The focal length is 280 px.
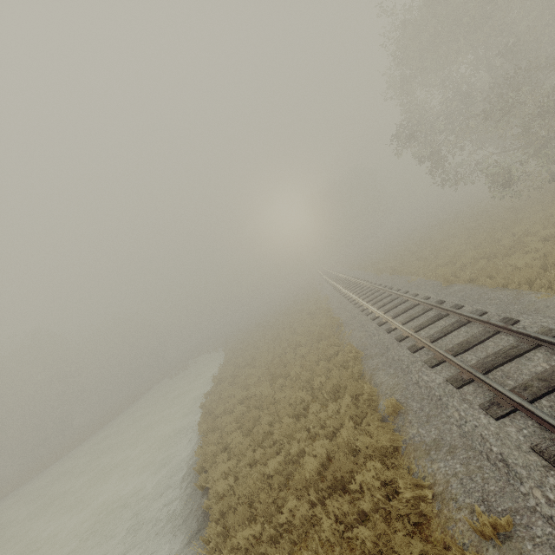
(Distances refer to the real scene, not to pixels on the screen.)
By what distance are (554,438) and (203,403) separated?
1776 cm

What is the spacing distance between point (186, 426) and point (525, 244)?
2060 cm

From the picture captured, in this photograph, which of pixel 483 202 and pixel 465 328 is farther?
pixel 483 202

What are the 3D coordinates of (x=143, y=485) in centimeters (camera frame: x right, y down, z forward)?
(-640, 993, 1327)

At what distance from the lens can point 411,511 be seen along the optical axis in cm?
461

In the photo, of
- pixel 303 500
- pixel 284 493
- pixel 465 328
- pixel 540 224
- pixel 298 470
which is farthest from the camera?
pixel 540 224

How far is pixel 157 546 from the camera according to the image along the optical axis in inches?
329

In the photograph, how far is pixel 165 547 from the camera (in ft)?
26.6

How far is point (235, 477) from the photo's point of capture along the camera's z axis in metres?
8.77

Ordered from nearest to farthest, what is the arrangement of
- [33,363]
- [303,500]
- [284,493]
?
[303,500]
[284,493]
[33,363]

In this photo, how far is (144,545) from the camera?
8.84 m

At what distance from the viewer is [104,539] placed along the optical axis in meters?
10.8

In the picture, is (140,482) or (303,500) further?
(140,482)

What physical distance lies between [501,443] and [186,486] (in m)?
10.6

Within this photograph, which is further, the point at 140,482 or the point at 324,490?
the point at 140,482

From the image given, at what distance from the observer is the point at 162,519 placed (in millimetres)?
9500

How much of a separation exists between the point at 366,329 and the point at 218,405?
30.4 ft

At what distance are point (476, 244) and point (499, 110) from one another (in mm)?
7709

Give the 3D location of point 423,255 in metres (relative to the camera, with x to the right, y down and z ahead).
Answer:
(11.73, -1.78, 22.28)
